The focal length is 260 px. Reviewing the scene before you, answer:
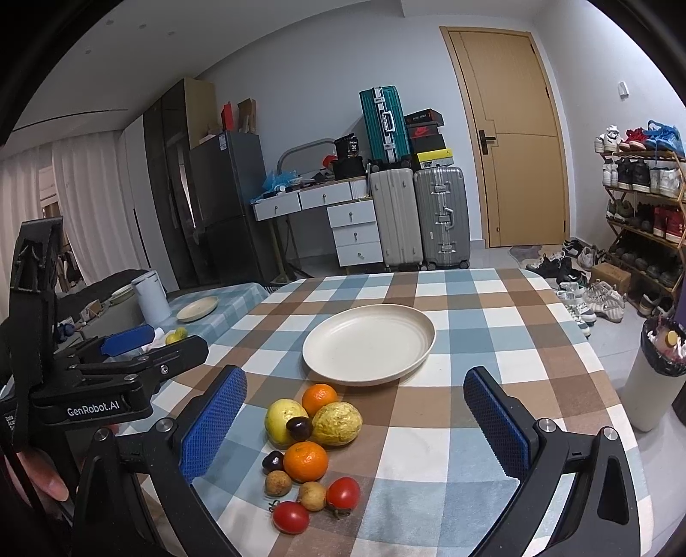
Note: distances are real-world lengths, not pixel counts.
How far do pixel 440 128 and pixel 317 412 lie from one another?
7.739 feet

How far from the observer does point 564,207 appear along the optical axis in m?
1.819

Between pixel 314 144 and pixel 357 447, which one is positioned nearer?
pixel 357 447

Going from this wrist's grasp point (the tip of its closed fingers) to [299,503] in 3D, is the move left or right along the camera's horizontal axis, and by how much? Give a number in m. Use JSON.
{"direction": "left", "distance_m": 0.049}

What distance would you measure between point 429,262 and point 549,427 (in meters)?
1.902

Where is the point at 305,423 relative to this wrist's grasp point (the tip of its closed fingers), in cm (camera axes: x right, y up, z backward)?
(-4.9, -8.3, -9.7)

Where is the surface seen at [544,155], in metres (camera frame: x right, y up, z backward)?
(1.727, 1.289, -1.670)

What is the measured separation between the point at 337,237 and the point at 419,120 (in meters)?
1.130

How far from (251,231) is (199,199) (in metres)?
0.694

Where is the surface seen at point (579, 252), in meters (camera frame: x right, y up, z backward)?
(1.820, 0.358, -1.529)

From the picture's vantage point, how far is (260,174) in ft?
7.154

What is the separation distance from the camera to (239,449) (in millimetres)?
251

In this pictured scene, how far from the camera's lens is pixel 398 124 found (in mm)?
1554

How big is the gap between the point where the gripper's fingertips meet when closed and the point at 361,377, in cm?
22.3

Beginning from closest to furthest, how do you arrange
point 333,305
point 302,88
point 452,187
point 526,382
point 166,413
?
point 526,382, point 166,413, point 333,305, point 452,187, point 302,88

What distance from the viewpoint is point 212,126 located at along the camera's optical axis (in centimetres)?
204.4

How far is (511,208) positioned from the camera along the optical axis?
1.992 metres

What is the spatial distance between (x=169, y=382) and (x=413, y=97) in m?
2.481

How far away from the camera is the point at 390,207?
1775 millimetres

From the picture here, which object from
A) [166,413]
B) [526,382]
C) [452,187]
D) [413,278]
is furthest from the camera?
[452,187]

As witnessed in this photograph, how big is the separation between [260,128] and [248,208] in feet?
3.056

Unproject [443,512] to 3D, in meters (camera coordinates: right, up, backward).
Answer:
(0.073, -0.180, -0.155)

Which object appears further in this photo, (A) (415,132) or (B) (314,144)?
(B) (314,144)

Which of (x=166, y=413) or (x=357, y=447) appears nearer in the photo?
(x=357, y=447)

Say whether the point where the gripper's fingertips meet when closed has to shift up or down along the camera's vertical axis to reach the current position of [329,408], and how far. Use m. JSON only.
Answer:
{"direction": "down", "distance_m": 0.074}

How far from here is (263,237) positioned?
221.8 centimetres

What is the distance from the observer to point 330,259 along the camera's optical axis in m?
2.480
